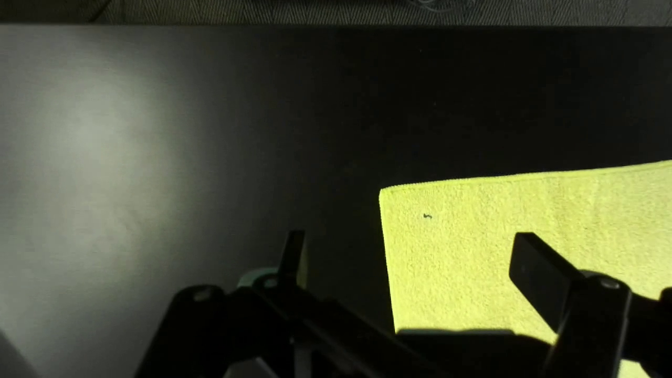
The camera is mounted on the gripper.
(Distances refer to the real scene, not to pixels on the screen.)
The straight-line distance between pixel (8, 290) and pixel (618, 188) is 0.647m.
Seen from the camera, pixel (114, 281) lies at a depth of 0.417m.
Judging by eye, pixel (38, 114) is 0.369m from the camera.
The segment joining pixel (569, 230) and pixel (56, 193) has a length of 0.519m.
